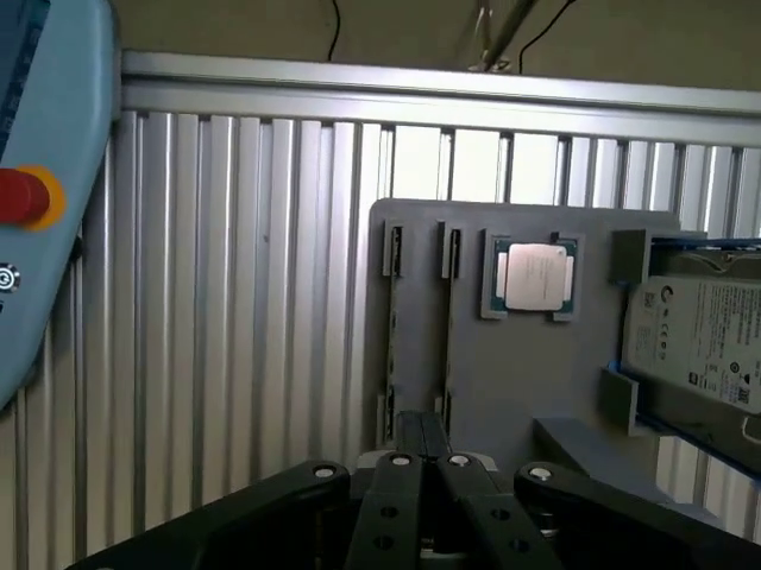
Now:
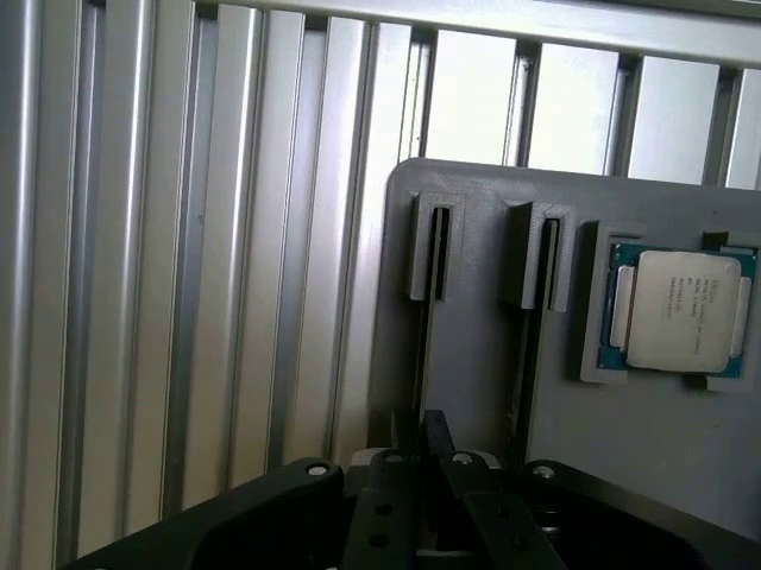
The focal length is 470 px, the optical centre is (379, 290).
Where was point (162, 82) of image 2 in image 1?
[243, 163]
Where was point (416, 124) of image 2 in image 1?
[387, 178]
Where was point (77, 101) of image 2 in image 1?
[197, 176]
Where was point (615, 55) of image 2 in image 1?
[497, 133]
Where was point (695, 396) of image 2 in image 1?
[552, 325]
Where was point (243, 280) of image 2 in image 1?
[292, 271]
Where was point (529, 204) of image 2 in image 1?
[444, 223]
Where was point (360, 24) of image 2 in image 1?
[352, 125]
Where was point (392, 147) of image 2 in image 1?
[374, 193]
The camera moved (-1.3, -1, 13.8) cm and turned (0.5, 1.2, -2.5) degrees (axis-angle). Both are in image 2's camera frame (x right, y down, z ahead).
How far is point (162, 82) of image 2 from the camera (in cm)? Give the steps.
Match in image 1: (243, 163)
Lens distortion: small
Corrected for the turn = (243, 163) rotated by (-0.5, -1.2, 2.5) degrees = (238, 161)
Parallax in y = 161 - 82 = 79 px
Pixels from centre = 161 - 290 = -129 px
Depth = (focal length * move down - pixels from centre * move ahead) / parallax = (470 * (-1) - (-129) * 13.8) / 79 = (-470 - (-1780.2)) / 79 = 1310.2 / 79 = 16.6 cm
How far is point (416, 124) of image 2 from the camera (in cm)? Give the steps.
Match in image 1: (387, 178)
Lens distortion: small
Corrected for the turn = (387, 178) rotated by (-0.5, -1.2, 2.5) degrees = (382, 183)
Parallax in y = 183 - 124 = 59 px
Pixels from centre = 183 - 290 = -107 px
Depth = (focal length * move down - pixels from centre * move ahead) / parallax = (470 * (-1) - (-107) * 13.8) / 59 = (-470 - (-1476.6)) / 59 = 1006.6 / 59 = 17.1 cm
